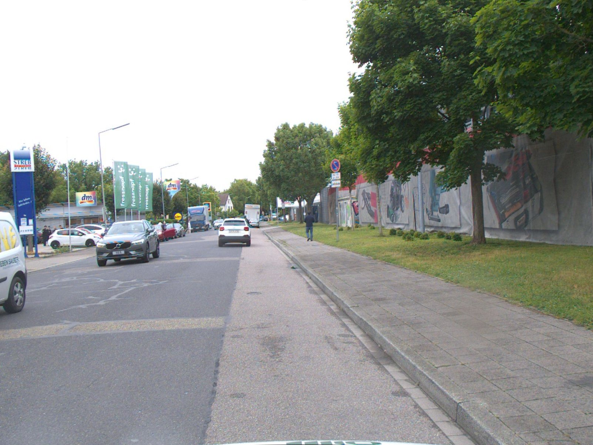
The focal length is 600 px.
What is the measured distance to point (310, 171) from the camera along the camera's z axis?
59152 mm

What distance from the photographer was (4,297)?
10252 mm

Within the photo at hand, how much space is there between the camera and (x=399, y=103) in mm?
15987

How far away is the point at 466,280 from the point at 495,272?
104 cm

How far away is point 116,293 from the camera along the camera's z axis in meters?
13.0

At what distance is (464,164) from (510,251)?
243 cm

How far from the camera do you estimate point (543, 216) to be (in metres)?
18.3

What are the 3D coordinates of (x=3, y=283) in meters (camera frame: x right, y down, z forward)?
(-4.93, 0.98, 10.12)

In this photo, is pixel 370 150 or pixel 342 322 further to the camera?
pixel 370 150

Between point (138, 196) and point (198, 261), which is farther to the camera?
point (138, 196)

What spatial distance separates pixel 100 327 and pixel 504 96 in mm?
6995

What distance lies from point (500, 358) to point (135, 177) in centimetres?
5407

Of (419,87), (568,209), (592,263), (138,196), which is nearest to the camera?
(592,263)

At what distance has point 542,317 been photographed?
288 inches

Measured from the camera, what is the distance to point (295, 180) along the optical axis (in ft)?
193

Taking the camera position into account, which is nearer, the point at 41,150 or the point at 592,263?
the point at 592,263

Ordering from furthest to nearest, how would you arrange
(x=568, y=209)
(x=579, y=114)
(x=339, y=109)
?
(x=339, y=109) → (x=568, y=209) → (x=579, y=114)

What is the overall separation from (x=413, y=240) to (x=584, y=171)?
8121 mm

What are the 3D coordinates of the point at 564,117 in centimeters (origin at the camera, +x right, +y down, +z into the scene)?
(403, -150, 895)

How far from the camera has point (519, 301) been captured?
8.39 metres

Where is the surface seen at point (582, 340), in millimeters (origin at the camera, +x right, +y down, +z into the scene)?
(2892, 1142, 6030)

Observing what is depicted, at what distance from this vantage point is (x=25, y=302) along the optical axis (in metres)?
11.1

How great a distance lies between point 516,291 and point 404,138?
372 inches
